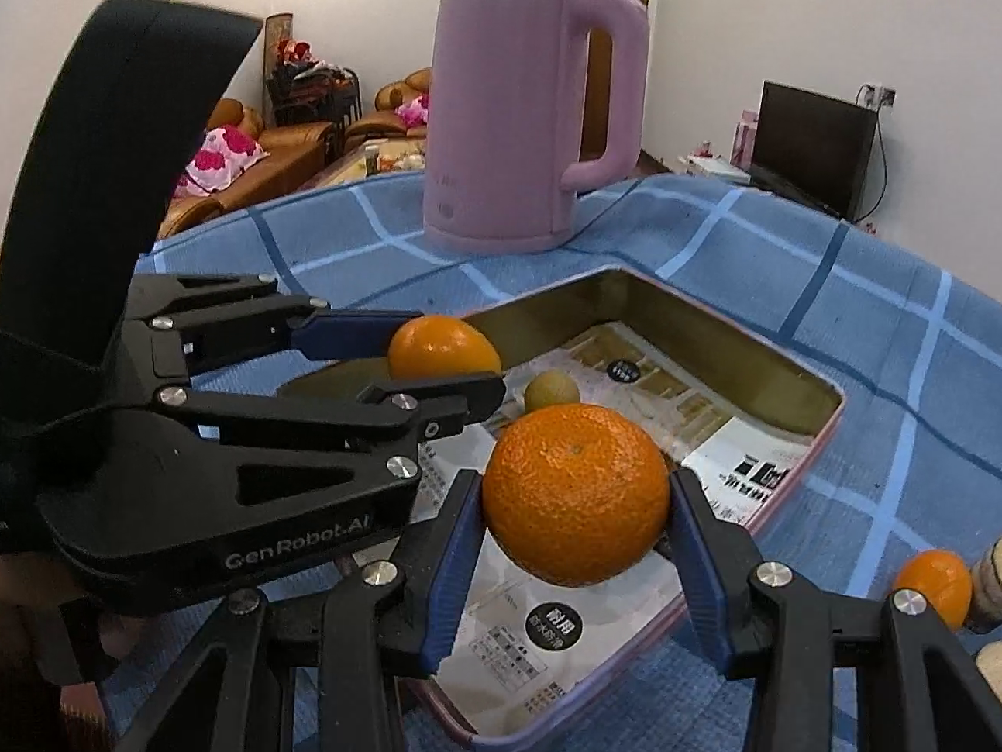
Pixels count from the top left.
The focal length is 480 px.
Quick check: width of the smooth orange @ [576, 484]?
~4.3cm
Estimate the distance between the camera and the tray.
~22.8cm
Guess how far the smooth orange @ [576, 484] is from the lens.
~10.0cm
